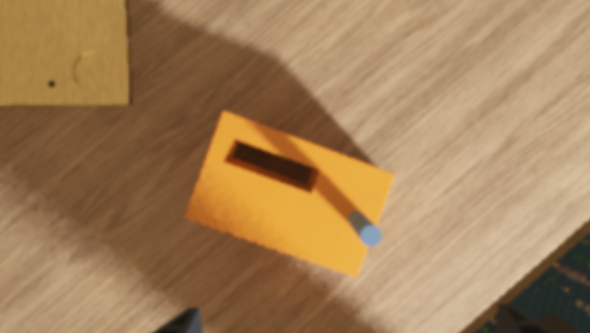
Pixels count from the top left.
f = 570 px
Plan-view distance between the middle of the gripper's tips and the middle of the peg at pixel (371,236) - 2.8cm
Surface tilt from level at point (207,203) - 0°
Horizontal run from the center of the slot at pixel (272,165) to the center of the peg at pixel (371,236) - 6.3cm
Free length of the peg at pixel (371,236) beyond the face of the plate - 6.0cm
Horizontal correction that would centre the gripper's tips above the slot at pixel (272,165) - 4.1cm
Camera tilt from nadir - 3°
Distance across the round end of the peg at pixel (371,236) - 1.1cm
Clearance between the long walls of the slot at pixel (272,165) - 1.6cm
